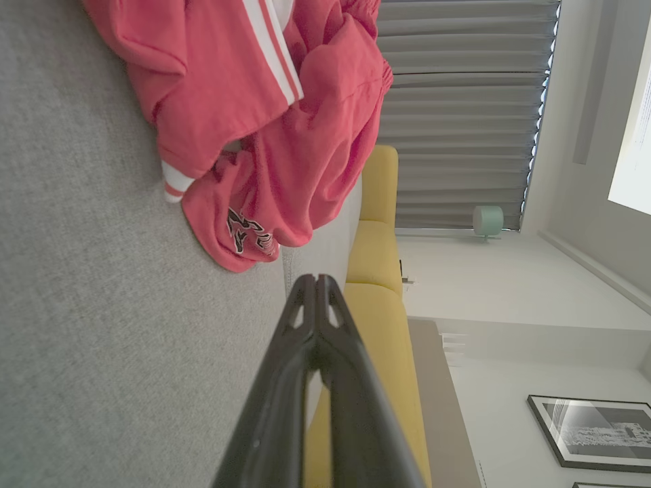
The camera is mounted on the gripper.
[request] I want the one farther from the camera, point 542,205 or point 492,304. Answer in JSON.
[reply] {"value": "point 542,205"}
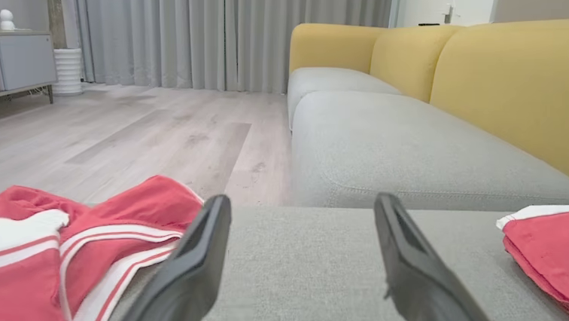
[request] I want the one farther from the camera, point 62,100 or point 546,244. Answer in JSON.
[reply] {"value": "point 62,100"}
